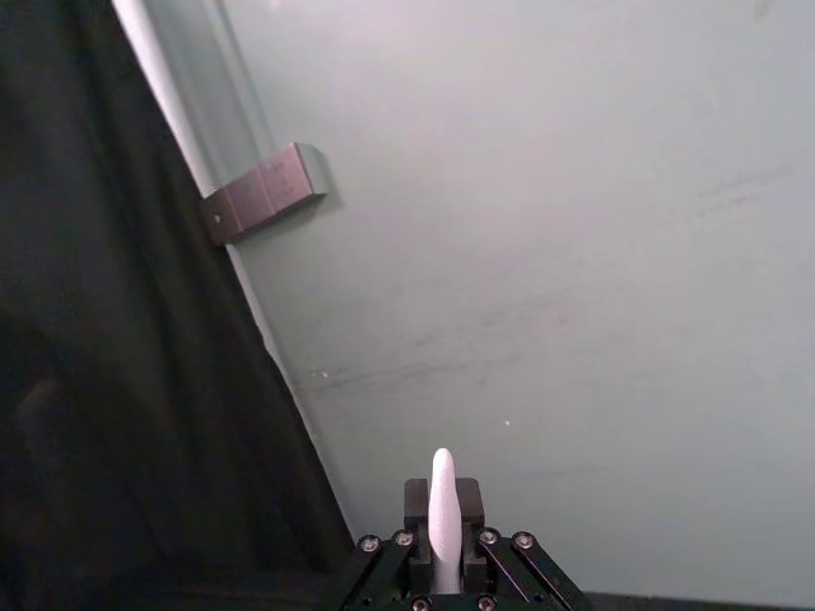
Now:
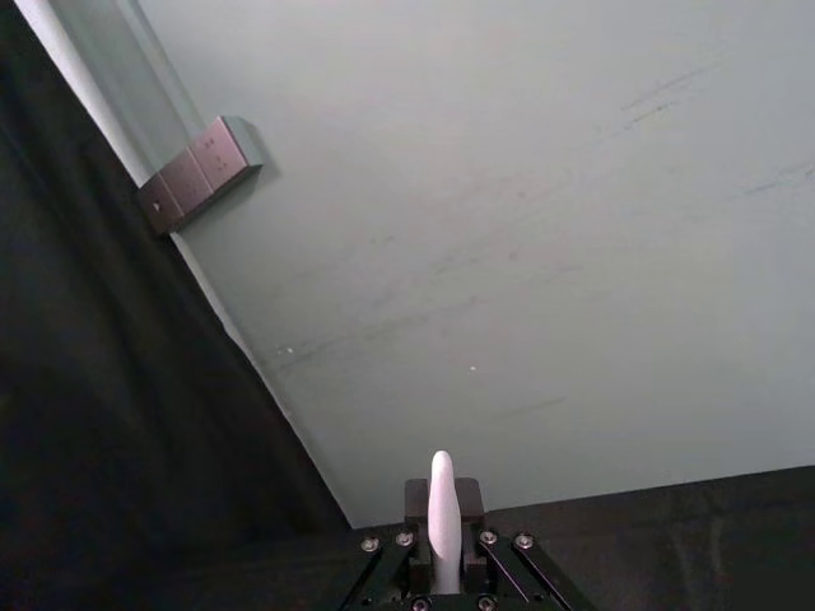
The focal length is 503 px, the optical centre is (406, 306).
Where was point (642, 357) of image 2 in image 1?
[682, 442]
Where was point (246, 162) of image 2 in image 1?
[311, 189]
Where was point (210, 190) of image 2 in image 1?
[272, 210]
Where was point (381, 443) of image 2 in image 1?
[401, 480]
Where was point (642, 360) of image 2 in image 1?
[681, 445]
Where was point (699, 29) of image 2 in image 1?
[788, 131]
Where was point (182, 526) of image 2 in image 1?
[196, 532]
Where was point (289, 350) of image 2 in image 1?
[324, 375]
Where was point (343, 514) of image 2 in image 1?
[352, 543]
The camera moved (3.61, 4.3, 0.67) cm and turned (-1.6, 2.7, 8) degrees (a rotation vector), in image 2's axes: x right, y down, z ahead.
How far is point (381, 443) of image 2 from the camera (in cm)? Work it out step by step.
Same point in image 1: (401, 480)
Lens distortion: small
Without the rotation = (401, 480) rotated by (1.6, -2.7, -8) degrees = (401, 465)
Parallax in y = 465 - 443 = 22 px
Pixels from centre = 465 - 306 = 159 px
Depth = (focal length × move down - pixels from centre × move ahead) / parallax = (503 × 4.3 - 159 × 0.67) / 22 = (2162.9 - 106.53) / 22 = 2056.37 / 22 = 93.5 cm
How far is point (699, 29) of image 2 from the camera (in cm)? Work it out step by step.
Same point in image 1: (788, 131)
Lens distortion: small
Without the rotation = (788, 131) rotated by (1.6, -2.7, -8) degrees = (728, 72)
Parallax in y = 72 - 29 = 43 px
Pixels from centre = 72 - 306 = -234 px
Depth = (focal length × move down - pixels from centre × move ahead) / parallax = (503 × 4.3 - (-234) × 0.67) / 43 = (2162.9 - (-156.78)) / 43 = 2319.68 / 43 = 53.9 cm
